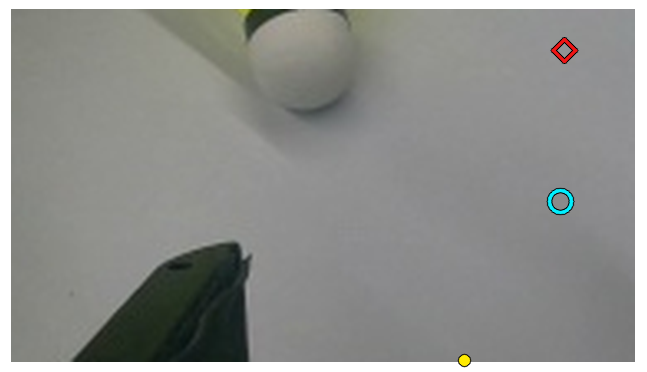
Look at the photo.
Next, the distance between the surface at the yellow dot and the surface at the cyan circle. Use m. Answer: Around 0.047 meters
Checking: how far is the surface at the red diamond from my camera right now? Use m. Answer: Around 0.197 meters
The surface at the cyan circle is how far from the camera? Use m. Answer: Around 0.170 meters
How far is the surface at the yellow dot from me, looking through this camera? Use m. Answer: Around 0.152 meters
